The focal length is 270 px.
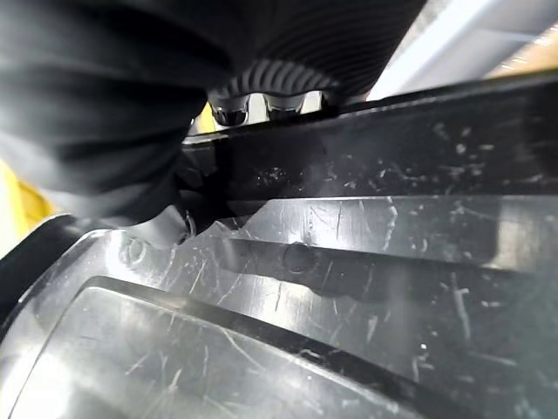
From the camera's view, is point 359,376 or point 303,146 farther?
point 303,146

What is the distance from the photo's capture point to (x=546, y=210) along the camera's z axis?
0.285 ft

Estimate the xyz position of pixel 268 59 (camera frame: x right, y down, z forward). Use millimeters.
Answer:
(1, -39, 66)

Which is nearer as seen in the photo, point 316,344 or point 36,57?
point 36,57

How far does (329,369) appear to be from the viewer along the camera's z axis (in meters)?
0.089

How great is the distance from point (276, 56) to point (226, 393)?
104mm

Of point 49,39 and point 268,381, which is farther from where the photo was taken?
point 268,381

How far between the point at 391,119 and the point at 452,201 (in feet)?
0.122

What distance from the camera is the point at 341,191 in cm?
11.6

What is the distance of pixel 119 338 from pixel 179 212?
6.9 cm

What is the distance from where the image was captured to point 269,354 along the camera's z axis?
3.81 inches

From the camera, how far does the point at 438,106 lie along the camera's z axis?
0.299 ft

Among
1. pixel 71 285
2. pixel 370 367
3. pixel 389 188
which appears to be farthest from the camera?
pixel 71 285

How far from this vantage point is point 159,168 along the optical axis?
0.231 ft

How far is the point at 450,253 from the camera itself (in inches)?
3.65

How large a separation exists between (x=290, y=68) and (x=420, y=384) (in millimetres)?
95

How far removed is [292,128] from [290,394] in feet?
0.318

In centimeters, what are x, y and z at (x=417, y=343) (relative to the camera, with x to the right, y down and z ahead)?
(4.6, 3.7, 8.4)

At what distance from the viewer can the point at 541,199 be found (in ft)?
0.293

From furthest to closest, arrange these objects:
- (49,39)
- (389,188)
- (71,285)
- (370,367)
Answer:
(71,285)
(389,188)
(370,367)
(49,39)

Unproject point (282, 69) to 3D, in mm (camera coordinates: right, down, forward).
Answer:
(4, -40, 72)

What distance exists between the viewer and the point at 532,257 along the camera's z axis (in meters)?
0.083

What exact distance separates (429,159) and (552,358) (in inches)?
2.69
